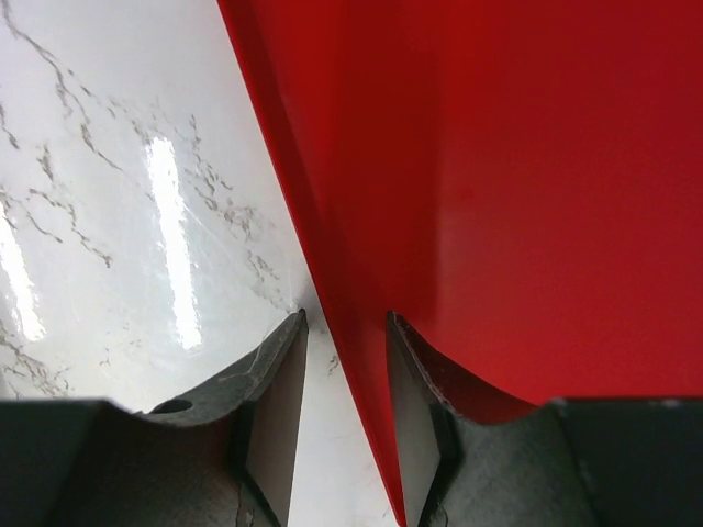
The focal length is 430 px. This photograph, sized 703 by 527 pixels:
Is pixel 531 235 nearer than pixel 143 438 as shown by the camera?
No

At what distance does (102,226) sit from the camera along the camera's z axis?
5.40 inches

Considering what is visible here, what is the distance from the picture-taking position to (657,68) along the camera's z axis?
0.12 metres

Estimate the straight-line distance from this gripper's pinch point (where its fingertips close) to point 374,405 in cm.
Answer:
4.1

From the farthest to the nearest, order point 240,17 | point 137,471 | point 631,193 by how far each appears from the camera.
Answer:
point 631,193, point 240,17, point 137,471

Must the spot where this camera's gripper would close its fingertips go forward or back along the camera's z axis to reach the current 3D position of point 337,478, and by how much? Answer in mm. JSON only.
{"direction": "forward", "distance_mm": 35}

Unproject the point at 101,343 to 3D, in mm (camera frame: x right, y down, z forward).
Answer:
(-90, 28, 154)

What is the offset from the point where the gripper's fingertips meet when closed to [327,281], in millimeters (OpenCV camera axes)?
(-6, -15, -2)

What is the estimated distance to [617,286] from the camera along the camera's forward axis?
15.4cm

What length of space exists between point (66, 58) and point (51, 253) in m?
0.06

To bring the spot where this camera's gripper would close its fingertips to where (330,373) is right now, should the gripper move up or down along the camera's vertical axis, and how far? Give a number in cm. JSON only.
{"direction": "down", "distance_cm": 2.1}

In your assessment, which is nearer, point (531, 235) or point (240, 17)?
point (240, 17)

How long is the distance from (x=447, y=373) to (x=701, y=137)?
11.5 centimetres

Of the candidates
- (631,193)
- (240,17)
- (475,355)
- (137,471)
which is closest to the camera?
(137,471)

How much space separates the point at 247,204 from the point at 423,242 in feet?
0.19

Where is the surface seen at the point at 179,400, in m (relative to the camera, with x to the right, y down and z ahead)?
(-0.031, 0.025, 0.077)

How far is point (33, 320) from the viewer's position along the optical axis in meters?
0.15

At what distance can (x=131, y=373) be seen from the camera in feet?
0.52

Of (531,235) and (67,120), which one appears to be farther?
(531,235)

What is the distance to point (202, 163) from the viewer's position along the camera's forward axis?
131 mm

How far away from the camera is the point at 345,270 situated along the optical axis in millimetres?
146

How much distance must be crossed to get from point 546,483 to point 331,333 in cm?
12.1

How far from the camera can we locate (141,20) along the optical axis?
0.12 meters

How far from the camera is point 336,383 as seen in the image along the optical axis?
165mm

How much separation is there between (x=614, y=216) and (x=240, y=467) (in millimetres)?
140

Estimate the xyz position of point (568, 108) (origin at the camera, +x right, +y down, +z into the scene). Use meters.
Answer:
(0.065, -0.047, 0.127)

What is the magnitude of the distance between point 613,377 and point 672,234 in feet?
0.20
